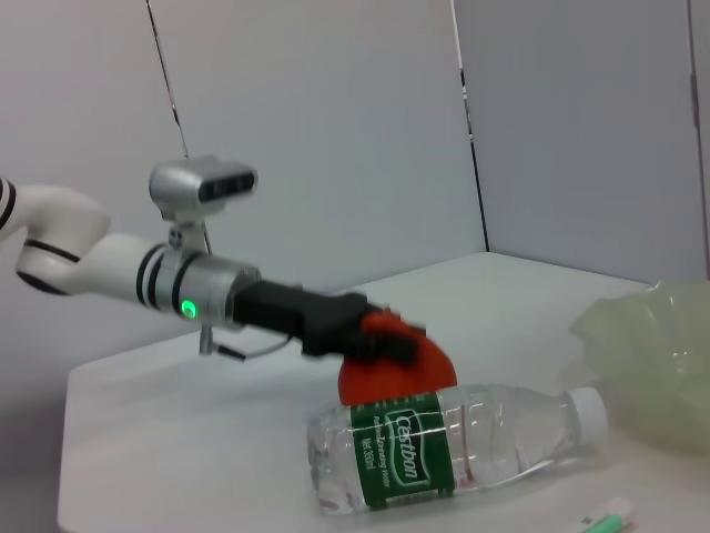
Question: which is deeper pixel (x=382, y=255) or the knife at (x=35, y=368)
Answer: Knife not found

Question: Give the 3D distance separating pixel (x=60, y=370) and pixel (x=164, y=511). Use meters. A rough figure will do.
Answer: 0.45 meters

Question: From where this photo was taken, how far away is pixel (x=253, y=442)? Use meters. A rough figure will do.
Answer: 0.53 meters

